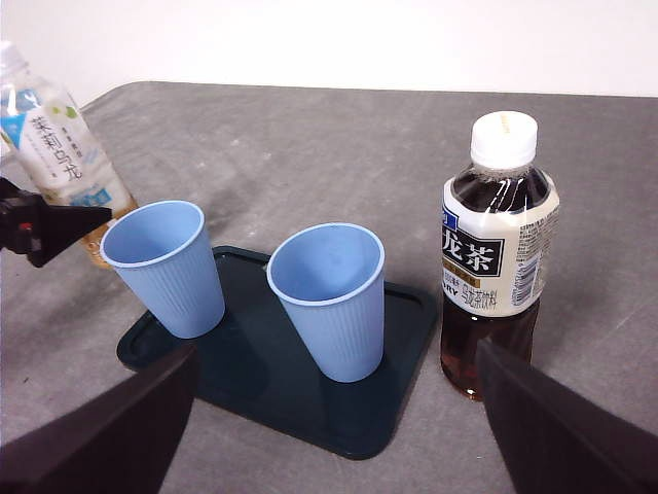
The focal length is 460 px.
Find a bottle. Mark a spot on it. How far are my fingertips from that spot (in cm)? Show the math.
Where the fingertips would meet: at (341, 357), depth ≈ 12.3 cm
Bottle: at (501, 205), depth ≈ 23.1 cm
Forward = object depth − fingertip depth = 23.1 − 12.3 = 10.8 cm
Right of the fingertips ≈ 8.0 cm
Down from the fingertips ≈ -5.0 cm
Distance = √(forward² + right² + down²) = √(10.8² + 8.0² + (-5.0)²) = 14.3 cm
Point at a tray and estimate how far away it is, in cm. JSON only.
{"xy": [261, 375], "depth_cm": 38.4}
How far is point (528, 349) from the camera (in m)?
0.315
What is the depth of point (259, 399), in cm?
36.7
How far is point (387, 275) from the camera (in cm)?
45.0
